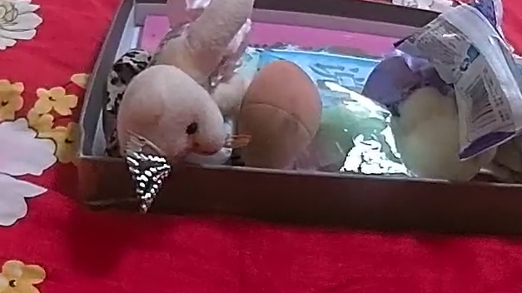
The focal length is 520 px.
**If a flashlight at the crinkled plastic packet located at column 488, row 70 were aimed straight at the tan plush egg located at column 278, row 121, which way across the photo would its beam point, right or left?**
left

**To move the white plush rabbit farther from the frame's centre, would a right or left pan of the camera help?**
right

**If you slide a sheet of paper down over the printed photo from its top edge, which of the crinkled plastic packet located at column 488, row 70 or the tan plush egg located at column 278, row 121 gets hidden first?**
the crinkled plastic packet

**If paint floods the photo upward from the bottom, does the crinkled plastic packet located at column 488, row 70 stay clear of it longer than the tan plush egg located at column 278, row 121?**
yes

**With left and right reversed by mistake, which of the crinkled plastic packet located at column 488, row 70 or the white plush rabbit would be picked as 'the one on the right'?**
the white plush rabbit

